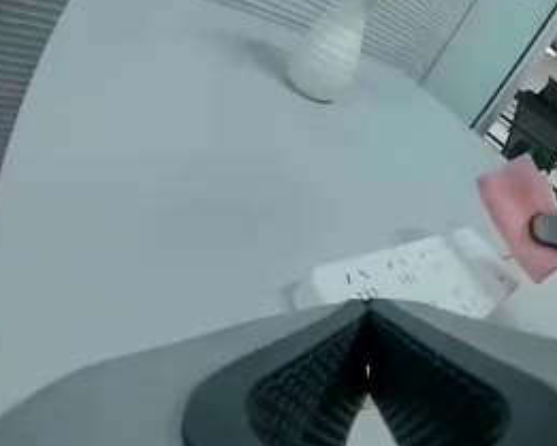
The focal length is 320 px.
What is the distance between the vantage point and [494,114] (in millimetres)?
1751

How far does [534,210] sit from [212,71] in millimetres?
406

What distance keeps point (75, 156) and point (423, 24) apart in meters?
1.212

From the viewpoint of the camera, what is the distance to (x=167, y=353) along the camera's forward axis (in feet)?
0.277

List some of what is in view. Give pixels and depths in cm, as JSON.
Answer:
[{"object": "cloth", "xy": [521, 220], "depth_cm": 22.3}, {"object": "power strip", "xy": [410, 274], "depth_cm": 22.8}]

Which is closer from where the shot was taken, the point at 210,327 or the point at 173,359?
the point at 173,359

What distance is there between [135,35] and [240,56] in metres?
0.163

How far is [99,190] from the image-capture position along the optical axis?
0.214 m

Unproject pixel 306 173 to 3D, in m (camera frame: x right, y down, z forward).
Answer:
(0.027, -0.049, 0.324)

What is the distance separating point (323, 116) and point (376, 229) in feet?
0.715

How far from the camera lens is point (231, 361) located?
0.080 m

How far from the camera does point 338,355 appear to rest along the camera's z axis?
0.095 meters

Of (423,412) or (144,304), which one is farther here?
(144,304)

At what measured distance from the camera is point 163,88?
12.91 inches

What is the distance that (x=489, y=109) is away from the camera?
174.2 centimetres

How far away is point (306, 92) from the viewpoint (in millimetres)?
461

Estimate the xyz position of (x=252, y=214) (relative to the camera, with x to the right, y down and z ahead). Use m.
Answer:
(-0.020, -0.006, 0.256)

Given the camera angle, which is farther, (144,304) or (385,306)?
(144,304)
